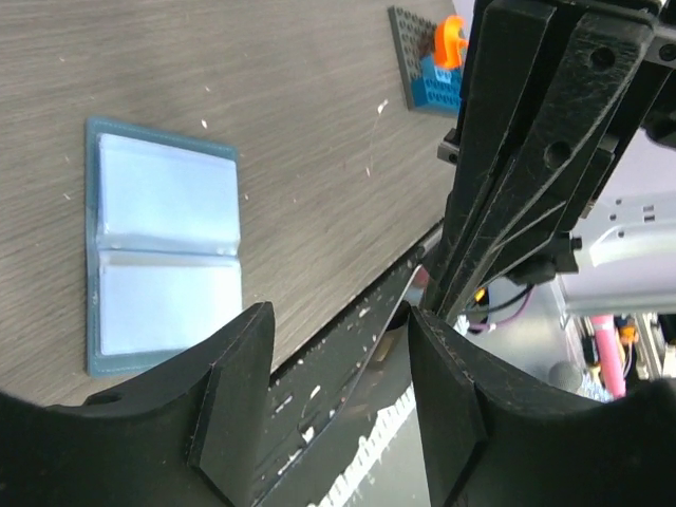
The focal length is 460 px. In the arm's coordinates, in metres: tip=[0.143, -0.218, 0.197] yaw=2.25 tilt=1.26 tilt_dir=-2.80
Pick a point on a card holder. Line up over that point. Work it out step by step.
Card holder: pixel (163, 254)
Spot straight below the gripper: (125, 336)
Offset right in the image ≈ 0.017 m
Offset up in the image ≈ 0.053 m
Image right, in the arm's axes = (cos(yaw), sin(yaw)) = (cos(2.25), sin(2.25)) = (-0.628, 0.778)
Image up, in the arm's axes = (-sin(yaw), cos(yaw)) = (-0.778, -0.628)
Move = offset right · image right + offset up · image up = 0.017 · (-0.628, 0.778) + 0.053 · (-0.778, -0.628) = (-0.052, -0.020) m
Target = tip + move = (0.143, -0.218) + (-0.052, -0.020) = (0.091, -0.238) m
Distance to move = √((-0.052)² + (-0.020)²) = 0.056 m
Already lined up (within 0.02 m)? 0.056 ≥ 0.02, so no
